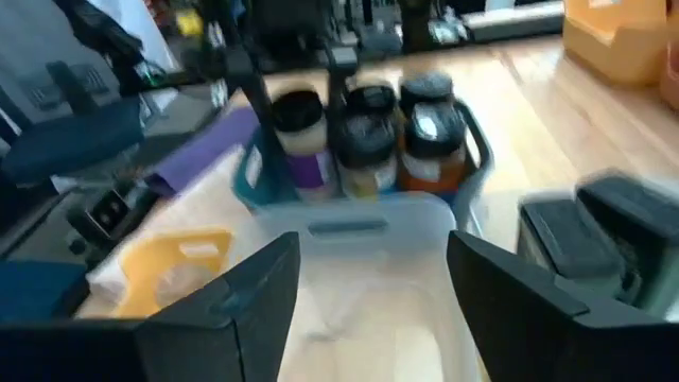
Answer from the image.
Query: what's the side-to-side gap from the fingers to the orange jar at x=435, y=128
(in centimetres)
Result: 5.7 centimetres to the right
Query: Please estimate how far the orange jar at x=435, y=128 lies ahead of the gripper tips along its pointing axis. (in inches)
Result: roughly 5.9 inches
